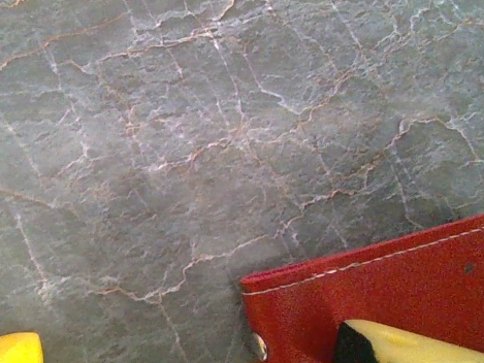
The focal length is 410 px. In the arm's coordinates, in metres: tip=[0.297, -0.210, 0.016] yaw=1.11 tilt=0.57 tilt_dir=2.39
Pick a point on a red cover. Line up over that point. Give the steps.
Red cover: at (441, 283)
Where the gripper would land: (183, 334)
Error right in the picture ≈ 0.063 m
Error up in the picture ≈ 0.012 m
Picture right, in the arm's axes = (cos(yaw), sin(yaw)) = (cos(1.11), sin(1.11)) = (0.445, 0.896)
Picture up, in the arm's axes = (-sin(yaw), cos(yaw)) = (-0.896, 0.445)
Move = error right · picture right + error up · picture up = 0.063 · (0.445, 0.896) + 0.012 · (-0.896, 0.445) = (0.017, 0.062) m
Target = tip + move = (0.297, -0.210) + (0.017, 0.062) = (0.314, -0.148) m
Distance to move = √(0.017² + 0.062²) = 0.064 m
Already lined up (within 0.02 m)? 0.064 ≥ 0.02, so no
